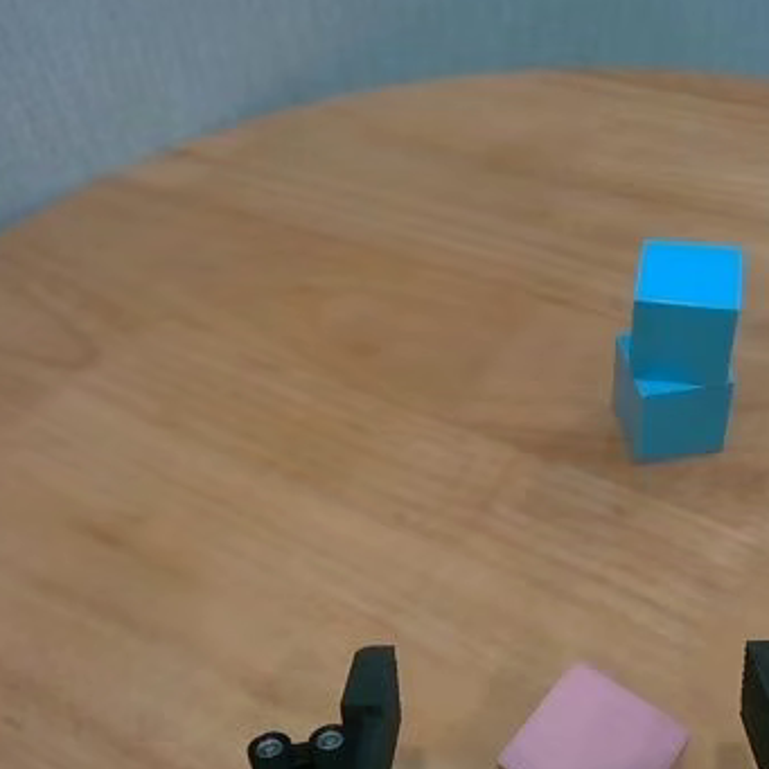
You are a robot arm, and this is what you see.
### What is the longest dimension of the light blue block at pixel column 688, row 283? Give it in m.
I make the light blue block at pixel column 688, row 283 about 0.042 meters.

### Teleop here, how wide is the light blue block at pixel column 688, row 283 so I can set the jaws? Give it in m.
Looks like 0.029 meters.

